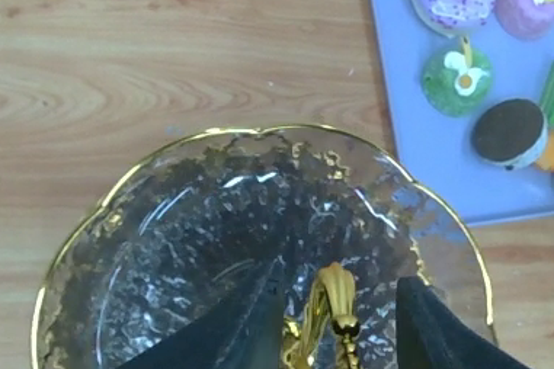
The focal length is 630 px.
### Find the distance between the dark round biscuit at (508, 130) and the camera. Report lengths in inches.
The depth is 18.9 in.

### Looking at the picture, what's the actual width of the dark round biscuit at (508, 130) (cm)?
Best guess: 5.7 cm.

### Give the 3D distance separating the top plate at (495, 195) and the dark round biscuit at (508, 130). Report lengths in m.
They're about 0.056 m apart.

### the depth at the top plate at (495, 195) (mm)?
505 mm from the camera.

